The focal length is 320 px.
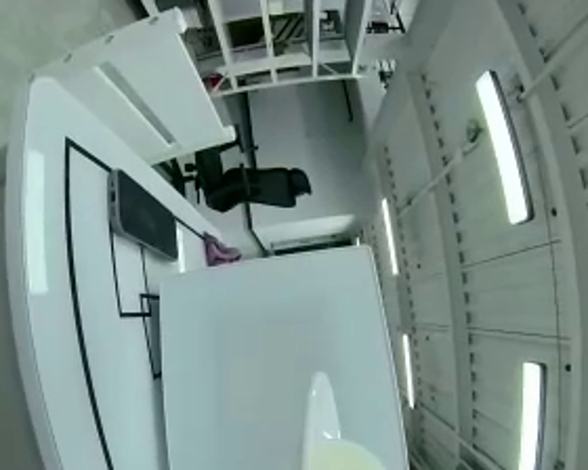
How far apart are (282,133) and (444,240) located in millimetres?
2699

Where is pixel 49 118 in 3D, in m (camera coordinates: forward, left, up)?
(0.233, 0.192, 0.108)

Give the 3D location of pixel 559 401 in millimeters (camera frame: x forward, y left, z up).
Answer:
(1807, -2124, -1124)

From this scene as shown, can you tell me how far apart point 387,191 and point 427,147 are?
90.5 centimetres

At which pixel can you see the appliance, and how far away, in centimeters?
(274,366), 28.7 centimeters

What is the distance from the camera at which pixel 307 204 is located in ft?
15.28

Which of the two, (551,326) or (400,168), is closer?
(551,326)

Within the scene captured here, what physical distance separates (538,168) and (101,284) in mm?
2867

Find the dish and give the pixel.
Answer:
(313, 445)

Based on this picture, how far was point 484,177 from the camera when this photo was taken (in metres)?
3.06

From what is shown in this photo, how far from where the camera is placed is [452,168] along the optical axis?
3671mm

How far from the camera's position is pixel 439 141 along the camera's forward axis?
3.96 m

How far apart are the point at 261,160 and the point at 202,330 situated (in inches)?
182.22

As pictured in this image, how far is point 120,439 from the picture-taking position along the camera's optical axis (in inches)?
8.45

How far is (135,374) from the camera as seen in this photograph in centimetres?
27.4

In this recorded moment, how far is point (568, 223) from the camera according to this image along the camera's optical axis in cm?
174.3

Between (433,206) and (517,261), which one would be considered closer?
(517,261)

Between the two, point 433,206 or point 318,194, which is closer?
point 433,206

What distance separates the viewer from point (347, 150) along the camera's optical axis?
15.669 ft
